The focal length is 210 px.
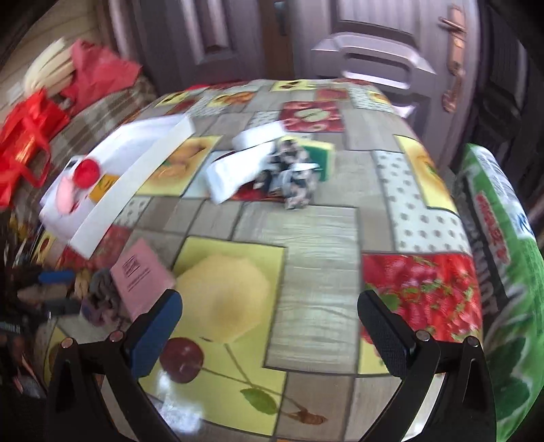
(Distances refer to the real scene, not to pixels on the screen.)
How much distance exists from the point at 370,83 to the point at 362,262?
0.60m

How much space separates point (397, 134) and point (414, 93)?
0.64 metres

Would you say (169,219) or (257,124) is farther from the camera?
(257,124)

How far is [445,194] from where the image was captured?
7.53 inches

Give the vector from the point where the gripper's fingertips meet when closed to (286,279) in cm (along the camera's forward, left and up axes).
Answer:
(3.9, -1.3, -0.4)

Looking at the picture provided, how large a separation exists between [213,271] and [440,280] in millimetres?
209

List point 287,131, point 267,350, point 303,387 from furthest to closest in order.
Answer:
point 287,131 → point 267,350 → point 303,387

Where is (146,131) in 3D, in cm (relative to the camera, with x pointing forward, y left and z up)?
(38.0, 28.4, 22.6)

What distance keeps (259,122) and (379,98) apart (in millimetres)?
307

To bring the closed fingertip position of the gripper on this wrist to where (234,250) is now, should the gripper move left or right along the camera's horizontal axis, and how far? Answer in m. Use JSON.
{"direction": "left", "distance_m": 0.033}

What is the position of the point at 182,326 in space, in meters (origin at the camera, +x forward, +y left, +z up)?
(0.147, 0.071, -0.079)

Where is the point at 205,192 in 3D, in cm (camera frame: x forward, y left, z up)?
(24.4, 7.8, 4.6)

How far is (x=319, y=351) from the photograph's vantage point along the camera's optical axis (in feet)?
0.42

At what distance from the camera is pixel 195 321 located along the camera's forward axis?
15.1 cm

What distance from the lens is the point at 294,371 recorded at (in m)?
0.12

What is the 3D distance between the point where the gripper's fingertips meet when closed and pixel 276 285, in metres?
0.04

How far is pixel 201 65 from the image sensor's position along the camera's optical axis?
2.377ft

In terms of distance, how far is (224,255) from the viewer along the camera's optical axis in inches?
7.36

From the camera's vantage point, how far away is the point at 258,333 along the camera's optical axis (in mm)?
143

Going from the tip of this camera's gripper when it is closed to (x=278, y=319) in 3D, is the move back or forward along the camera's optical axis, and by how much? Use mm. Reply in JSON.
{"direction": "forward", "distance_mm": 19}

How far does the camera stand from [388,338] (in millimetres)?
69

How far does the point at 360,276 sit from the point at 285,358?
3.53 inches

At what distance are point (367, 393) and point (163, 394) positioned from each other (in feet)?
0.50

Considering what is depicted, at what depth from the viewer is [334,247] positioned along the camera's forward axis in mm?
180

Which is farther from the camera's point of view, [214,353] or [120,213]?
[120,213]

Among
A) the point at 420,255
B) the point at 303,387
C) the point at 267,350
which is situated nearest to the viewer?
the point at 303,387

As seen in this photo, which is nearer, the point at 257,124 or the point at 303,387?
the point at 303,387
